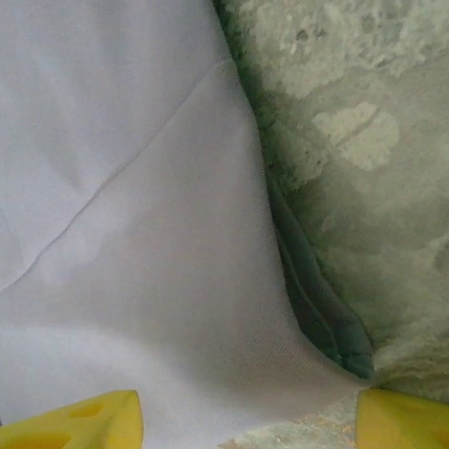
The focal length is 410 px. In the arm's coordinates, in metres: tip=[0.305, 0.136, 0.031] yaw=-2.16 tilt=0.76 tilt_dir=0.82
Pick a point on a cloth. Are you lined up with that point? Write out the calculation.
Cloth: at (161, 304)
Where the gripper would land if it went straight down: (285, 381)
Gap right in the image: about -0.050 m
Gap up in the image: about 0.005 m
Image right, in the arm's axes = (cos(yaw), sin(yaw)) = (cos(-2.16), sin(-2.16)) = (-0.556, -0.831)
Image up, in the arm's axes = (-sin(yaw), cos(yaw)) = (0.831, -0.556)
Move = gap right * image right + gap up * image up = -0.050 * (-0.556, -0.831) + 0.005 * (0.831, -0.556) = (0.032, 0.039) m
Goal = tip + move = (0.305, 0.136) + (0.032, 0.039) = (0.337, 0.175) m
Distance to move = sqrt(0.032^2 + 0.039^2) = 0.050 m
Lined up (within 0.02 m)? 0.050 >= 0.02, so no
